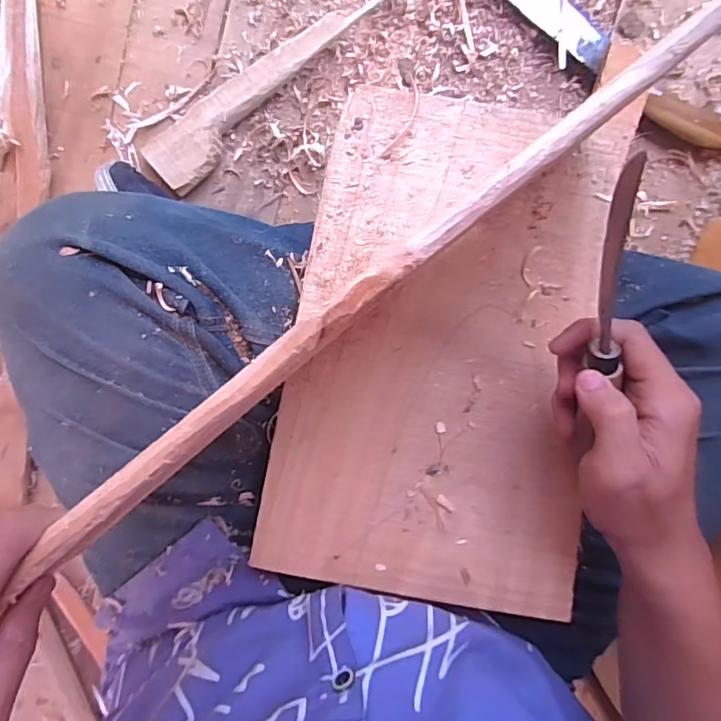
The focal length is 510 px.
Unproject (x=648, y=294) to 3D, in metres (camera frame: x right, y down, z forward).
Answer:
(0.200, -0.048, 0.347)

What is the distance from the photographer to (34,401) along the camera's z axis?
0.319 m

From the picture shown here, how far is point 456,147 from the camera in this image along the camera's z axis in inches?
13.19

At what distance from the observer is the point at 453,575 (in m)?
0.339

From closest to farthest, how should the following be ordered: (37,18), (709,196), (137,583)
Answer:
(137,583) → (37,18) → (709,196)

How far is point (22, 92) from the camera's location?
0.440m

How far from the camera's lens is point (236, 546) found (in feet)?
1.204

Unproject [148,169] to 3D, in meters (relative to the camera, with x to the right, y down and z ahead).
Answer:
(-0.204, -0.188, 0.476)

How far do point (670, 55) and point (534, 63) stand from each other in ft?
0.996

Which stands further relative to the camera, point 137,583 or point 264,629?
point 137,583

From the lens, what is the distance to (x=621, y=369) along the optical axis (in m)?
0.255

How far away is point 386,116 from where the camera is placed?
1.100 feet

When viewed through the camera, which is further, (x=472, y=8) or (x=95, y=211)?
(x=472, y=8)

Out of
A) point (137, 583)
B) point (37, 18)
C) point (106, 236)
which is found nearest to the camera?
point (106, 236)

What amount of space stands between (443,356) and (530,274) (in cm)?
8.1

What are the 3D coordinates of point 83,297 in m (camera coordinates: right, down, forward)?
(-0.155, -0.037, 0.286)

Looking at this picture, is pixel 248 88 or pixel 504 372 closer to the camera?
pixel 504 372

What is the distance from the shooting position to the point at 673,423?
24.2 centimetres

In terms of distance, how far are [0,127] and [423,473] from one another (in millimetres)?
479

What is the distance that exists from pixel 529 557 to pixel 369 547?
10.1 centimetres

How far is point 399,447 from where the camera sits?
33.7cm

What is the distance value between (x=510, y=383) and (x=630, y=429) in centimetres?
10.5

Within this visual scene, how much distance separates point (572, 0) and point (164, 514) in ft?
1.847
